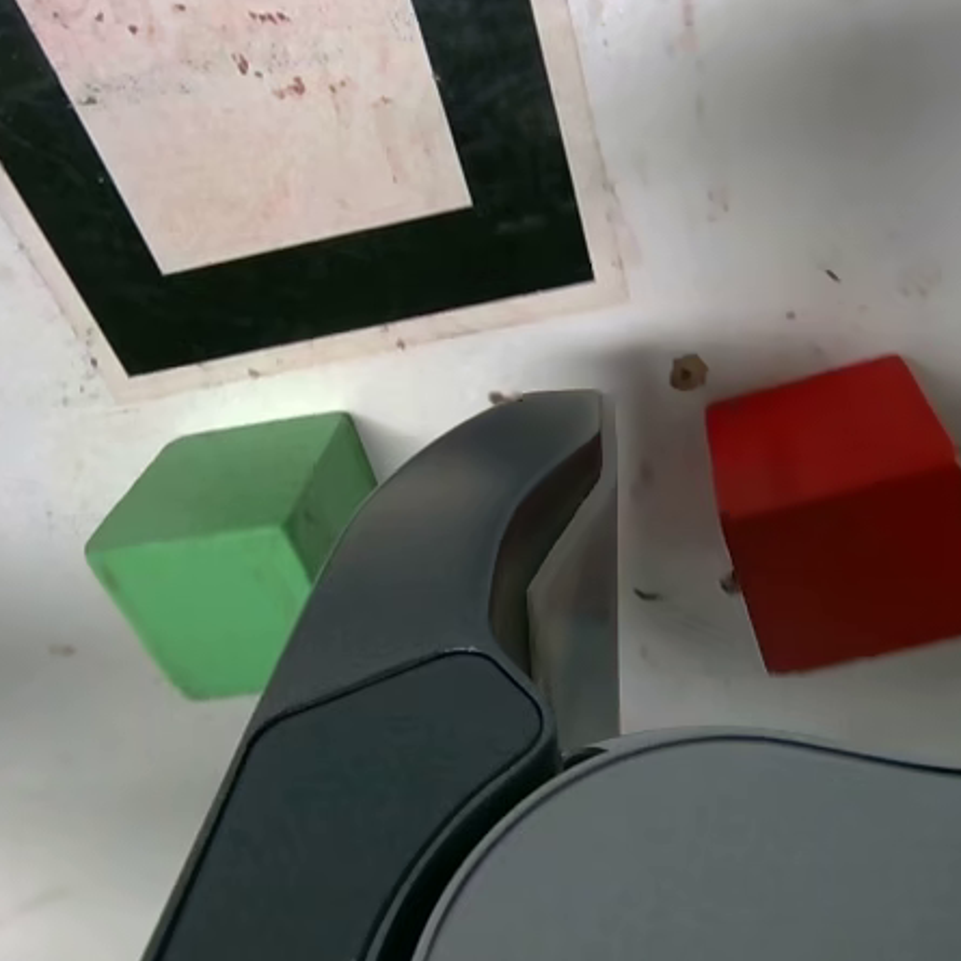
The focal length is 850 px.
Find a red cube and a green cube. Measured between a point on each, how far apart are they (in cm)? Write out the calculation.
Red cube: at (845, 512), depth: about 13.7 cm
Green cube: at (232, 547), depth: about 14.8 cm
Offset across the image: about 10.5 cm
Depth offset = 14.8 - 13.7 = 1.1 cm
Straight-line distance = sqrt(offset across the image^2 + depth offset^2) = sqrt(10.5^2 + 1.1^2) = 10.6 cm
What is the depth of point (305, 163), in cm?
14.1
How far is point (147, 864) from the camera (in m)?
0.27
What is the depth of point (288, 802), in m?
0.07
